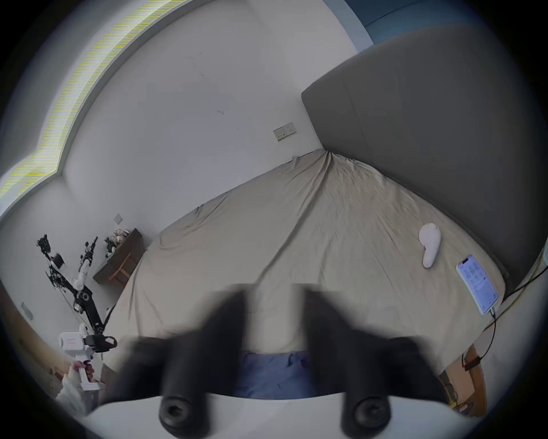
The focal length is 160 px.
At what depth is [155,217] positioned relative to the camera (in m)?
1.498

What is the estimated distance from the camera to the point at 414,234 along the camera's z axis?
0.336 metres

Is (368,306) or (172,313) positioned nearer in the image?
(368,306)

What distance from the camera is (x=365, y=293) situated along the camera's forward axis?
1.002ft

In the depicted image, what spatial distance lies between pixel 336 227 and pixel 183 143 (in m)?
1.363

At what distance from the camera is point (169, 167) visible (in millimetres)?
1248

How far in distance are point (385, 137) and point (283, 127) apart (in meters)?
0.933

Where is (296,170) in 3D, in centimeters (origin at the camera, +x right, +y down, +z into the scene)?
(15.6, -34.3, 108.1)

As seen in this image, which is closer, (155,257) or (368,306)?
(368,306)

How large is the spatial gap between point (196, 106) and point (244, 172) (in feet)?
2.369

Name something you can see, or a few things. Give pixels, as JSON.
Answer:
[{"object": "shirt", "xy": [273, 374]}, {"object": "grey headboard", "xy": [430, 134]}, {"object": "phone", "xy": [477, 287]}]

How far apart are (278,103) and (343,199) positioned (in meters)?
0.988

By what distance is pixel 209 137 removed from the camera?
116.9cm

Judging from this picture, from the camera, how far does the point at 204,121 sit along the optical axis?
109.2 cm

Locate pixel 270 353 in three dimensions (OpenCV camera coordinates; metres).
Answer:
(-0.008, 0.303, 0.289)

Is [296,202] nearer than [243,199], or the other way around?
[296,202]

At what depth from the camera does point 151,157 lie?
1.167m

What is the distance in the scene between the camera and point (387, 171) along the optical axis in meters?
0.545
